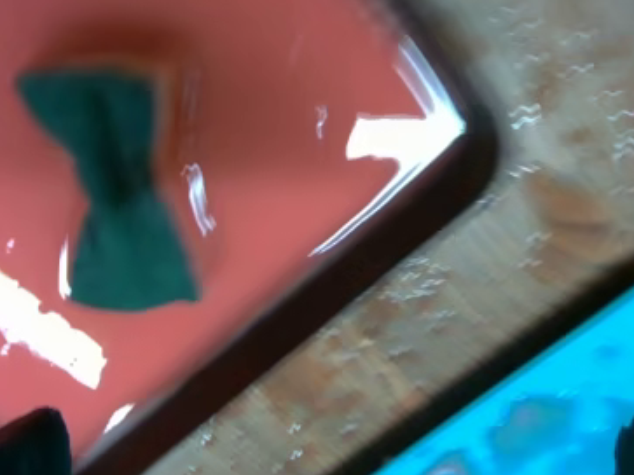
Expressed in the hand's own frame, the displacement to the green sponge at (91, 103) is 3.2 inches left, 1.2 inches up and 4.4 inches forward.
